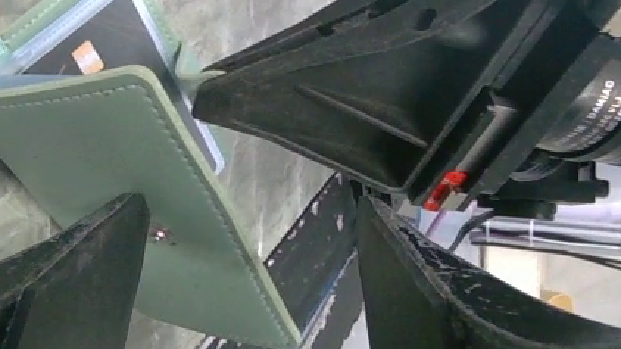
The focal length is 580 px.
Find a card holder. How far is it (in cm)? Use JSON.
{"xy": [86, 140], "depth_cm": 14.8}
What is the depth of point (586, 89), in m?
0.182
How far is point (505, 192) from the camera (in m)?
0.412
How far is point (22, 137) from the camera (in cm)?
15.7
